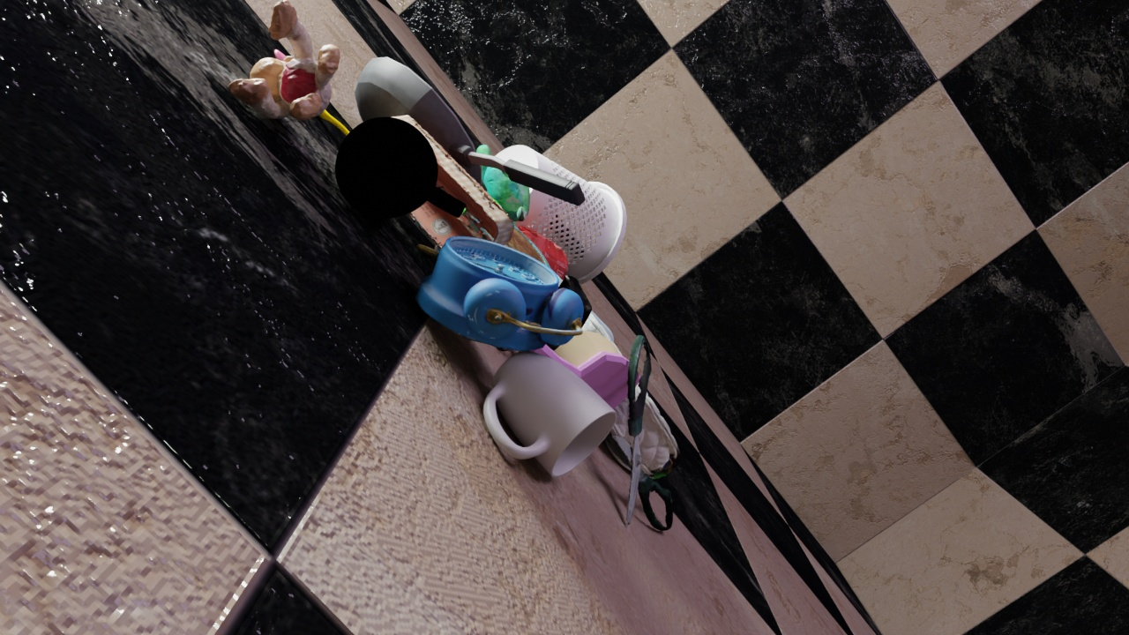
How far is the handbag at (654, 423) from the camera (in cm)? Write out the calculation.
Edges: (584, 324), (668, 472)
True size: about 20.8 cm
Apparent size = sqrt((668 - 584)^2 + (472 - 324)^2) = 170 px
Focal length: about 810 px
Distance = focal length * true size / apparent size = 810 * 20.8 / 170 = 99.1 cm
